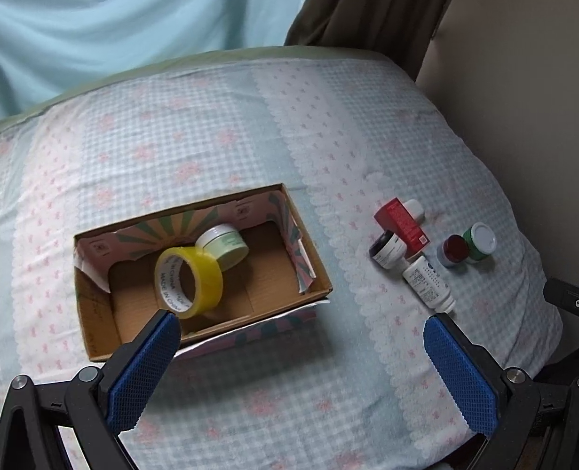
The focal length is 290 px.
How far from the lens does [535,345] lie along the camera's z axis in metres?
0.429

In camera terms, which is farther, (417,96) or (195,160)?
(417,96)

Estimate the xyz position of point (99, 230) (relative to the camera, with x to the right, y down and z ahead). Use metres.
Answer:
(-0.257, -0.006, 0.333)

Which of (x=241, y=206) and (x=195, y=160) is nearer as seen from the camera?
(x=241, y=206)

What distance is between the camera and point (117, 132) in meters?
0.519

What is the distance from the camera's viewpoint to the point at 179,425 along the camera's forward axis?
0.321 meters

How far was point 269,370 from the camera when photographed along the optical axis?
0.380 metres

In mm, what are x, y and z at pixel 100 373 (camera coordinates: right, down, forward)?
(-60, 43, 69)

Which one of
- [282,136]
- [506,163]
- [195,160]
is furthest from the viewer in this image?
[506,163]

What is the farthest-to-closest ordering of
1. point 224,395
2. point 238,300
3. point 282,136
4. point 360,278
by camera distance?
point 282,136 > point 360,278 > point 238,300 > point 224,395

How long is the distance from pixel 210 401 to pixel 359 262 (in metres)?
0.323

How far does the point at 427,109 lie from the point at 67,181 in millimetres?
914

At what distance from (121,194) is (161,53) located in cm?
65.5

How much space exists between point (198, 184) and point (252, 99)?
0.839ft

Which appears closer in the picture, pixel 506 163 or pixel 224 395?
pixel 224 395

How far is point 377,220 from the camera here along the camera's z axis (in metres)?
0.517

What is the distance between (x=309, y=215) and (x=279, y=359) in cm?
24.6

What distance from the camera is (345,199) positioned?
20.72 inches

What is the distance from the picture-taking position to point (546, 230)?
601 millimetres

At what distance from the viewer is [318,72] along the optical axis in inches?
26.84

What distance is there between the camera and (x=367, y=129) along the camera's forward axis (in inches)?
24.23

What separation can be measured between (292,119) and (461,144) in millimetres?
476

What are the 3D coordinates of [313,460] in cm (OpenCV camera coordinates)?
(2.9, 32.1, 32.0)
